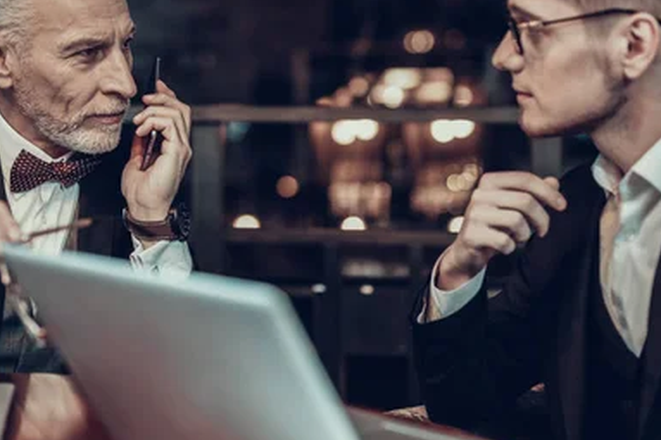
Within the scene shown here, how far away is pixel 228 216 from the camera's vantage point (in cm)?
733

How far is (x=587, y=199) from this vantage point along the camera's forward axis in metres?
1.85

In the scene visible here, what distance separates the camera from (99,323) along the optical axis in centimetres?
102

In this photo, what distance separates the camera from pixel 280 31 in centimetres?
1068

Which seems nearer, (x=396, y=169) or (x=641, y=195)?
(x=641, y=195)

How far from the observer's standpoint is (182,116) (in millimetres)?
2348

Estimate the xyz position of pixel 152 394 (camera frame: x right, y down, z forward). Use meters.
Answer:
(-0.17, 0.16, 1.04)

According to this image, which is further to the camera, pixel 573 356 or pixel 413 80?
pixel 413 80

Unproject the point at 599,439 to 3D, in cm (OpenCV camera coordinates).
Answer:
(41, 33, 173)

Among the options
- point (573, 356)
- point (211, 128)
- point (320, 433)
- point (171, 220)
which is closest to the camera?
point (320, 433)

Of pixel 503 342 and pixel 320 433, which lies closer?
pixel 320 433

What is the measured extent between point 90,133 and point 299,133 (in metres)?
6.11

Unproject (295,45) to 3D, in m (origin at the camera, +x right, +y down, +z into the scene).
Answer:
(-0.33, -1.69, 10.69)

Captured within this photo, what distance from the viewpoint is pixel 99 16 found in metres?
2.23

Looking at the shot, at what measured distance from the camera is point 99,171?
2.39m

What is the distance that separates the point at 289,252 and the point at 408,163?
1313 mm

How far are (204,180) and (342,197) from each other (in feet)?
14.1

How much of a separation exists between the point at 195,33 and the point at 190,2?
31cm

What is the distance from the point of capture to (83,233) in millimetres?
2229

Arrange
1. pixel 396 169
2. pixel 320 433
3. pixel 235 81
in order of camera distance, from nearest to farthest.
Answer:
1. pixel 320 433
2. pixel 396 169
3. pixel 235 81

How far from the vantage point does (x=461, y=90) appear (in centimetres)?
731

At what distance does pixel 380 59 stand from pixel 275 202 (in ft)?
5.52

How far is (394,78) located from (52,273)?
22.3 ft
